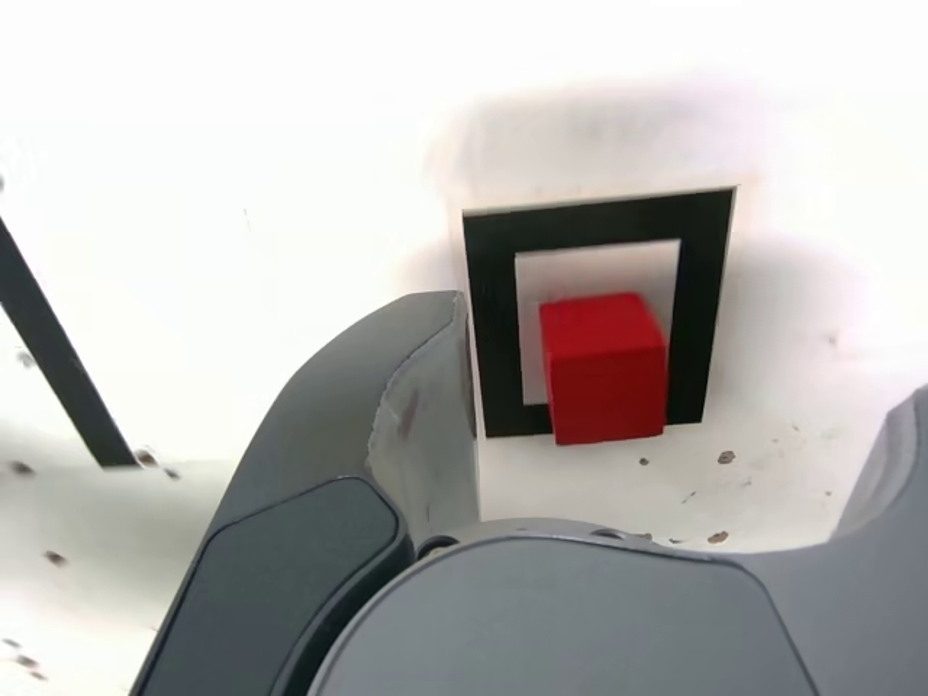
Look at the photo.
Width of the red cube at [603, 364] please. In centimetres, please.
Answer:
4.1 centimetres
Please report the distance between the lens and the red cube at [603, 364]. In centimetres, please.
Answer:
19.3 centimetres
